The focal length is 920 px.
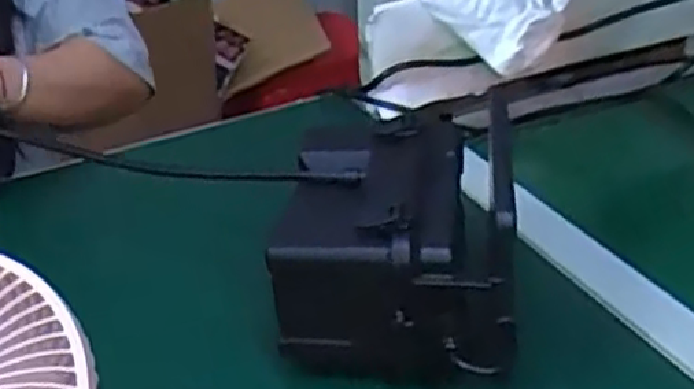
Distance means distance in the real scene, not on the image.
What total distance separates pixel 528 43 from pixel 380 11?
0.477 feet

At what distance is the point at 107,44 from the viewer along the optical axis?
95.0cm

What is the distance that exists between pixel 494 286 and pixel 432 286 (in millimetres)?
33

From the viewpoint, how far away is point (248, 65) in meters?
1.663

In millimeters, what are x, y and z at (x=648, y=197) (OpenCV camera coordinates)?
(365, 4, 1166)

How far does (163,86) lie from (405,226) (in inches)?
23.26

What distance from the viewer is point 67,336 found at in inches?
16.79

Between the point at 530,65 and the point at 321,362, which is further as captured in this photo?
the point at 530,65

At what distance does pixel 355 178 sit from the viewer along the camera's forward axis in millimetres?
602

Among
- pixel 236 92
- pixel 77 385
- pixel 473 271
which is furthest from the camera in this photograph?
pixel 236 92

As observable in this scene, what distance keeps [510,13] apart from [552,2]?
3.7 cm

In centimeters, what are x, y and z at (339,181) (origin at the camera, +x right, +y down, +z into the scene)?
(-0.5, -0.9, 60.8)

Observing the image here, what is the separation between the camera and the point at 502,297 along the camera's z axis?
52.2 cm

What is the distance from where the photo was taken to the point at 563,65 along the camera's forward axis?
2.981 ft

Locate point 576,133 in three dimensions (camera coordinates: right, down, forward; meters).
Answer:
(0.232, -0.062, 0.963)

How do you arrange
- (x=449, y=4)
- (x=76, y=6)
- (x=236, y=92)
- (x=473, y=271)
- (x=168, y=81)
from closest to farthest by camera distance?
(x=473, y=271) < (x=449, y=4) < (x=76, y=6) < (x=168, y=81) < (x=236, y=92)

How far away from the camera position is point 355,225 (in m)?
0.542

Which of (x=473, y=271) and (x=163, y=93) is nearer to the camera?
(x=473, y=271)

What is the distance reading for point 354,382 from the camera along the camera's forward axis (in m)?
0.567

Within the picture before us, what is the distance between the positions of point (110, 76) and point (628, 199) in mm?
632

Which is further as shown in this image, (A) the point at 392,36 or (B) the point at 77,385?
(A) the point at 392,36

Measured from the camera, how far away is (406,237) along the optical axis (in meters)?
0.525

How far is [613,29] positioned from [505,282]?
46.7 cm
